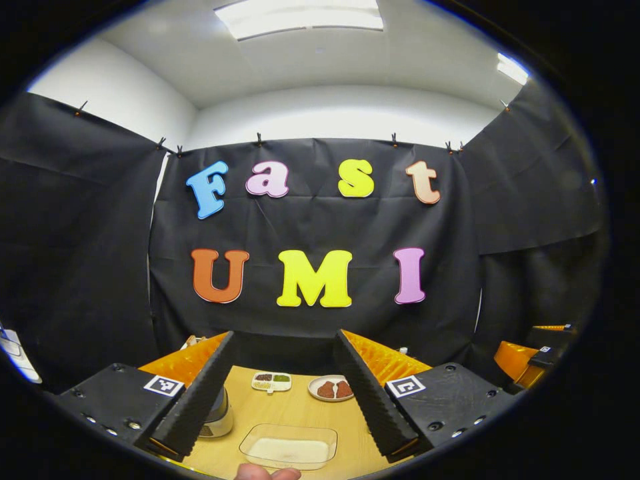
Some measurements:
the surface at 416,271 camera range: 0.901 meters
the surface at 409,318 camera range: 0.858 meters
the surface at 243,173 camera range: 1.035 meters
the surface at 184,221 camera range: 0.983 meters
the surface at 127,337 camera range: 0.632 meters
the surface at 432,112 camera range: 1.339 meters
